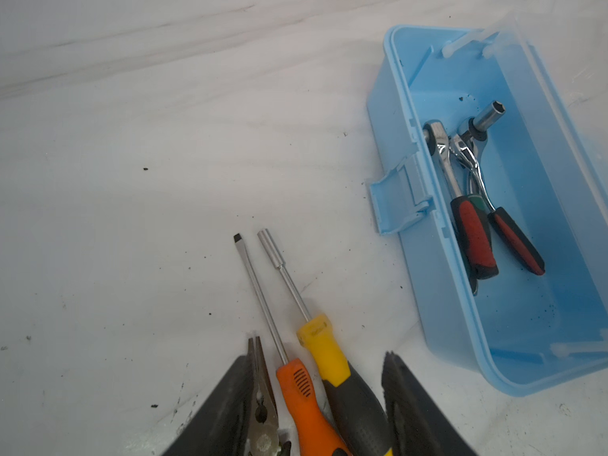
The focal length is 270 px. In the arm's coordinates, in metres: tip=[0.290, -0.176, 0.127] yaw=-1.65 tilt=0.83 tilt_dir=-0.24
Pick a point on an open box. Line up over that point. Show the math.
Open box: at (424, 269)
Going straight down, the gripper lands at: (289, 348)
Offset right in the image ≈ 0.100 m
Offset up in the image ≈ 0.052 m
Image right, in the arm's axes = (cos(yaw), sin(yaw)) = (cos(-1.65), sin(-1.65)) = (-0.079, -0.997)
Image up, in the arm's axes = (-sin(yaw), cos(yaw)) = (0.997, -0.079)
Move = offset right · image right + offset up · image up = 0.100 · (-0.079, -0.997) + 0.052 · (0.997, -0.079) = (0.044, -0.104) m
Target = tip + move = (0.290, -0.176) + (0.044, -0.104) = (0.334, -0.280) m
Length of the move = √(0.044² + (-0.104)²) = 0.113 m
Lined up to begin with (within 0.02 m)? 0.113 ≥ 0.02, so no
